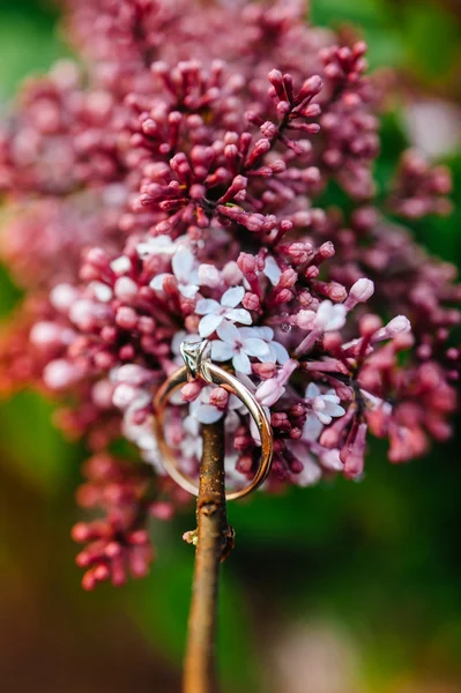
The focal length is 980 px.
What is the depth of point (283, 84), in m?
0.154
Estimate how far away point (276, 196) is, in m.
0.164
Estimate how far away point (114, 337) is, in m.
0.166
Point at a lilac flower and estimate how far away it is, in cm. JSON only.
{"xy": [237, 347], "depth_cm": 15.1}
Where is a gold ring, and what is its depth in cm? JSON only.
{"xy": [224, 381], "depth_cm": 14.7}
